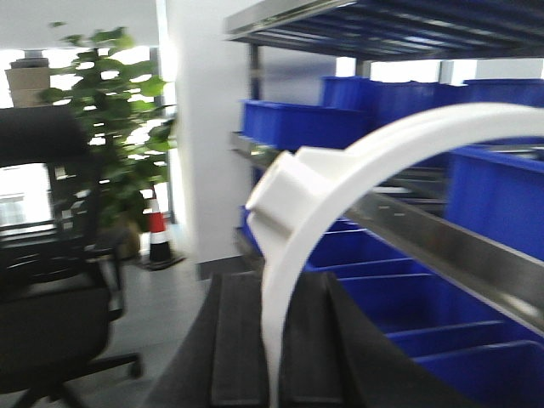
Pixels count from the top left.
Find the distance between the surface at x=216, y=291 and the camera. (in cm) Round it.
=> 10 centimeters
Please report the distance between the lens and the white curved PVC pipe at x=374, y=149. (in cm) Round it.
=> 9 centimeters
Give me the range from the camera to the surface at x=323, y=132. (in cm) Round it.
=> 197 centimeters
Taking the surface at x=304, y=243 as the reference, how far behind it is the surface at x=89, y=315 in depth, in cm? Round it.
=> 127 centimeters
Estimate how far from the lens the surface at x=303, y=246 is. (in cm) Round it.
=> 9 centimeters
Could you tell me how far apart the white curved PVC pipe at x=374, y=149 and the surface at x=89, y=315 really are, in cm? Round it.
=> 147 centimeters
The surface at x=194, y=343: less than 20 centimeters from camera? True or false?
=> true
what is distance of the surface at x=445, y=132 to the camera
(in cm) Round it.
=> 9 centimeters
